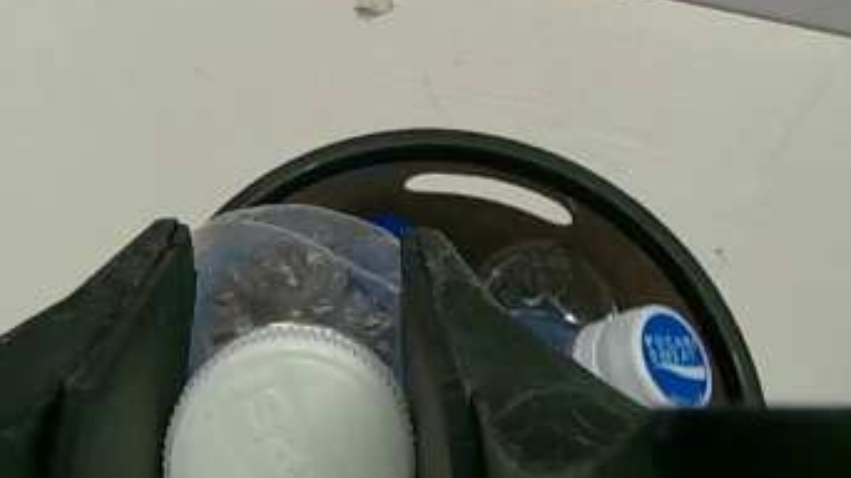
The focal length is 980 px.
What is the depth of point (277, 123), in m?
0.610
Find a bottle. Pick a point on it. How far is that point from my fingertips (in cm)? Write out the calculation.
Where the fingertips would meet: at (299, 246), depth: about 14.9 cm
Bottle: at (289, 436), depth: about 11.5 cm
Forward = object depth - fingertip depth = 11.5 - 14.9 = -3.4 cm
Right of the fingertips: about 0.0 cm
Down from the fingertips: about 1.9 cm
Distance = sqrt(forward^2 + right^2 + down^2) = sqrt((-3.4)^2 + 0.0^2 + 1.9^2) = 3.9 cm
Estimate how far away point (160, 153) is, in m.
0.605
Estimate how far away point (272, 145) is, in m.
0.604
